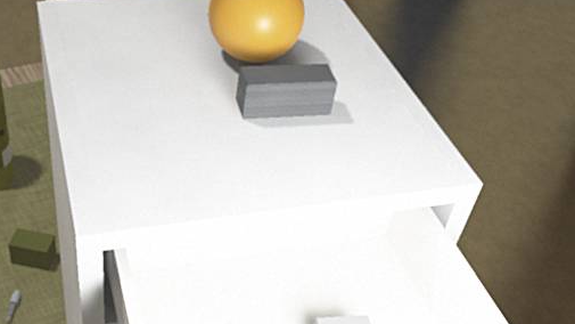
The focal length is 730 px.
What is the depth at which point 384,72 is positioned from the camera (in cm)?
63.0

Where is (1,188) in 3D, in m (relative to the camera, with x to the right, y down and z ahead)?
(-0.452, 0.042, 1.122)

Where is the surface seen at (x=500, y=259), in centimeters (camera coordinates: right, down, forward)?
(58.1, 26.9, 207.6)

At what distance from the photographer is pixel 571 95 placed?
2772mm

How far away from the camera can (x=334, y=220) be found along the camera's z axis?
57.9 cm

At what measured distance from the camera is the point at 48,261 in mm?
1006

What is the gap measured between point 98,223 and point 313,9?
337 mm

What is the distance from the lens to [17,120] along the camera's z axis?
1255 millimetres

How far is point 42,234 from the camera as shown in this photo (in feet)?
3.325

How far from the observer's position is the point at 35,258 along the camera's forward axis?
100.1 cm

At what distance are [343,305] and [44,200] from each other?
710 mm

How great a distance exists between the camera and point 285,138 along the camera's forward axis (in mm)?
544

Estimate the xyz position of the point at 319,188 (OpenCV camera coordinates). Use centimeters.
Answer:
(2.1, 1.8, 50.7)

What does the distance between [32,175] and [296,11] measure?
0.726 meters

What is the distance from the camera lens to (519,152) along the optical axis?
2.465 metres
